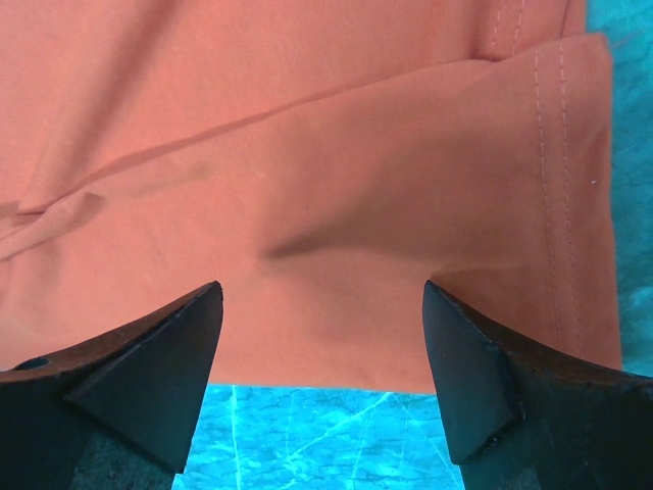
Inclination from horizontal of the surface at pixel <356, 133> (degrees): 1
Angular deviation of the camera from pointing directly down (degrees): 32
